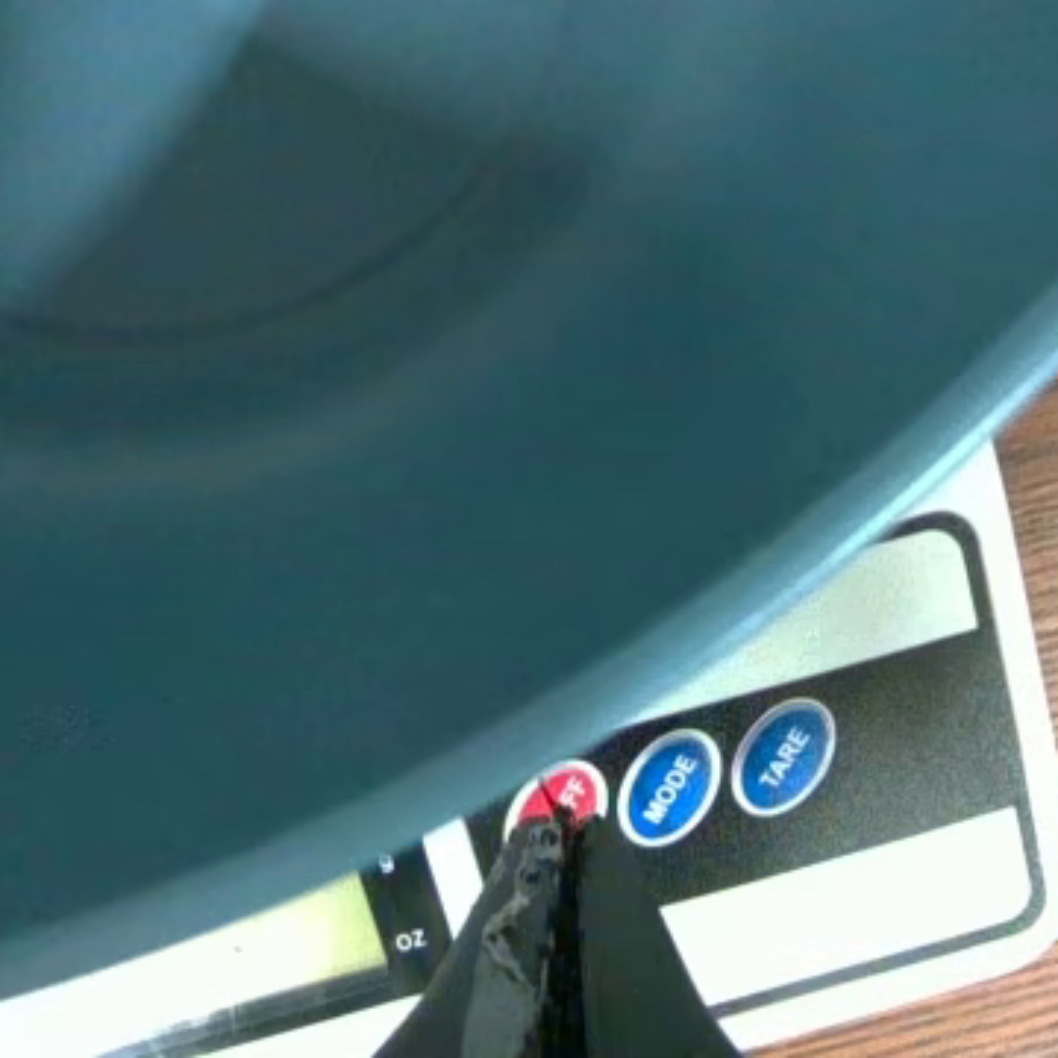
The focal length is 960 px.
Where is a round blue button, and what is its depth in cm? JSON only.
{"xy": [668, 792], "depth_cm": 11.7}
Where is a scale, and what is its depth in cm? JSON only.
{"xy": [850, 889], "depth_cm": 12.0}
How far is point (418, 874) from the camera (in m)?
0.12
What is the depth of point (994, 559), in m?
0.12
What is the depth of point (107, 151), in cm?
10.1
